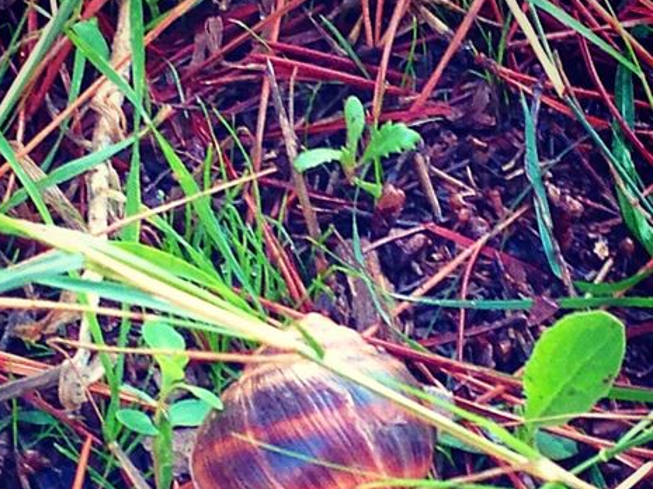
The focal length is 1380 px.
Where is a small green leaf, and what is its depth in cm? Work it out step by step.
Location: (572, 367)
Edges: (528, 423), (611, 315)
Apparent size = sqrt((611 - 528)**2 + (423 - 315)**2) = 136 px
Actual size ~ 1.8 cm
Distance = focal length * actual size / apparent size = 1380 * 1.8 / 136 = 18.3 cm
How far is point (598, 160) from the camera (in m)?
0.244
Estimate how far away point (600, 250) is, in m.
0.240
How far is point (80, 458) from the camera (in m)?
0.226
